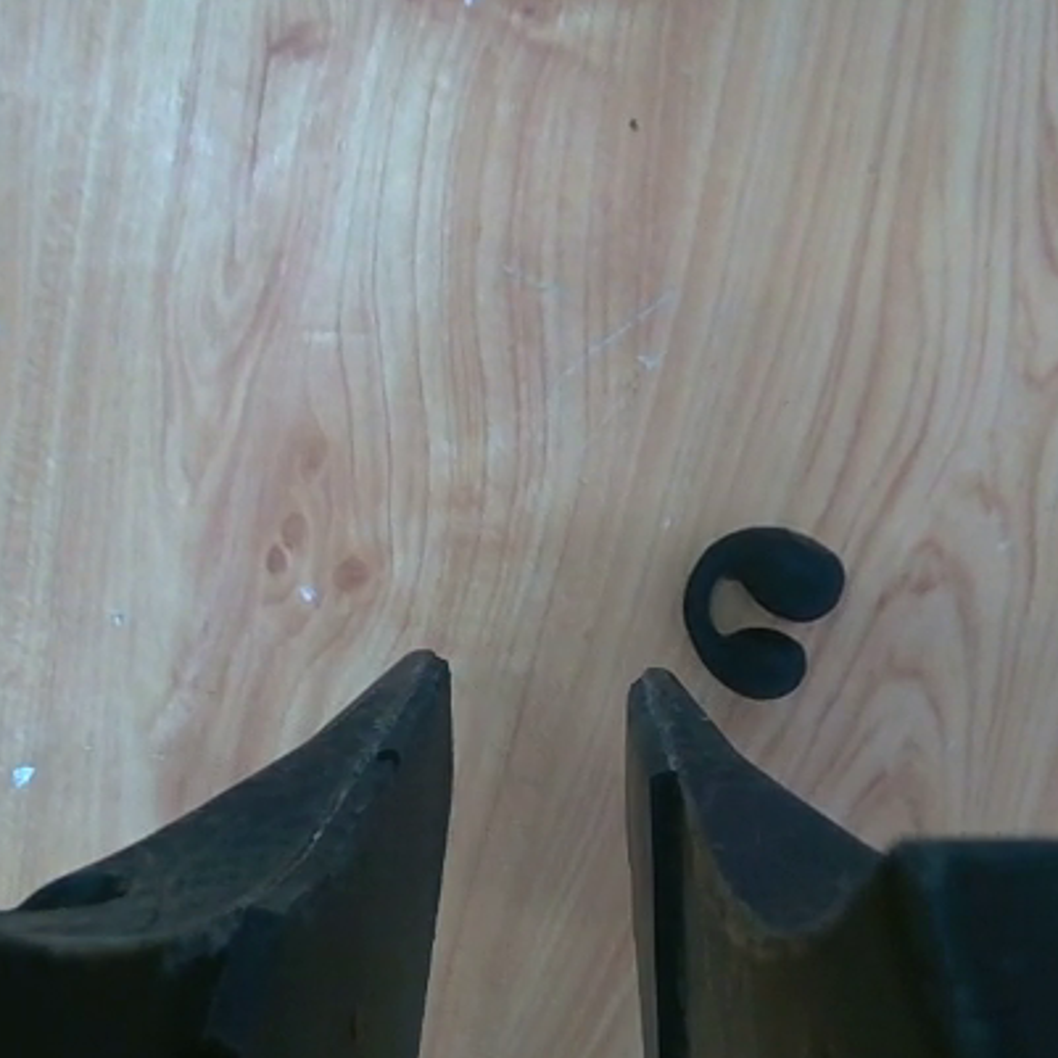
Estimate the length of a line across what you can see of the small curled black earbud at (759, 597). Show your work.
Real size ~ 2.6 cm
Endpoints: (720, 682), (791, 531)
Apparent size = sqrt((791 - 720)**2 + (682 - 531)**2) = 167 px
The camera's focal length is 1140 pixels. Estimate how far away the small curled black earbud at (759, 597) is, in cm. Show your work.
Depth = focal length * real size / apparent size = 1140 * 2.6 / 167 = 17.7 cm
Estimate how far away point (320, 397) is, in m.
0.17
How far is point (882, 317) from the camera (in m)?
0.18
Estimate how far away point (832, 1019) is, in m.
0.05
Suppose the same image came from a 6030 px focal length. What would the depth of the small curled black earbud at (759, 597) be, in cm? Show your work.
Depth = focal length * real size / apparent size = 6030 * 2.6 / 167 = 93.9 cm
